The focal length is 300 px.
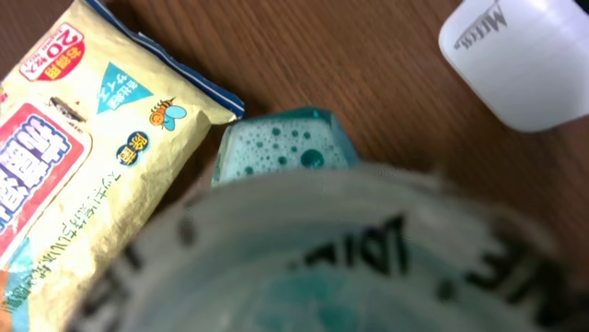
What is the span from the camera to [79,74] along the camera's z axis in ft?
0.531

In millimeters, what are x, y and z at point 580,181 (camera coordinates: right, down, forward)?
(189, 11, 194)

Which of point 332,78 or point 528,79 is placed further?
point 332,78

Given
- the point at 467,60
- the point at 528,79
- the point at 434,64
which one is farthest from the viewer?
the point at 434,64

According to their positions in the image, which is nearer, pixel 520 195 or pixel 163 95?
pixel 163 95

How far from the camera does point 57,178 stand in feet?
0.503

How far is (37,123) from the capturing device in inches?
6.14

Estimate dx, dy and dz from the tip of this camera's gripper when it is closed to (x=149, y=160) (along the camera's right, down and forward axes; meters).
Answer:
(-0.075, -0.037, 0.062)

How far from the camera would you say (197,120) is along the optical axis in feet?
0.531

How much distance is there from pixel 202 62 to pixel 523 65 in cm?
18.7

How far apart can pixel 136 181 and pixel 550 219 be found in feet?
0.828

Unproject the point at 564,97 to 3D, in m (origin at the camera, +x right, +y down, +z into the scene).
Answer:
(0.137, -0.034, 0.148)

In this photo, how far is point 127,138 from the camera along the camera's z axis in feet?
0.511

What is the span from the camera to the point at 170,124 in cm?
15.8

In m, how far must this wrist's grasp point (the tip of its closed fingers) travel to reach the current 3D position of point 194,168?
0.117

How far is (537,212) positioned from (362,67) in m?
0.147

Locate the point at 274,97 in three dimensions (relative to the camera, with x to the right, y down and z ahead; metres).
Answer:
(-0.011, -0.044, 0.198)

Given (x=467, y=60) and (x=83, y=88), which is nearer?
(x=83, y=88)

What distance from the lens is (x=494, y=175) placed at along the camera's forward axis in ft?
0.636

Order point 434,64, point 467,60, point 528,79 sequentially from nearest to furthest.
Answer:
1. point 528,79
2. point 467,60
3. point 434,64

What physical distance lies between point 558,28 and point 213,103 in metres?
0.175

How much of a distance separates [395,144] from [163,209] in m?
0.154

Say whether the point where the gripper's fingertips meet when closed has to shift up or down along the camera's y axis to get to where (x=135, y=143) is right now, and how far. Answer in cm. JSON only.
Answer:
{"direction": "up", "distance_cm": 4.6}

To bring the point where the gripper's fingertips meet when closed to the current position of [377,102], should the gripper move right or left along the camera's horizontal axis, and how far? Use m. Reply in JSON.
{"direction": "right", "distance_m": 0.058}

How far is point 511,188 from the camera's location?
0.633ft

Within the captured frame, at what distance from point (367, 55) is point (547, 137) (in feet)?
0.433

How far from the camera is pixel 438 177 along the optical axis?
0.193m
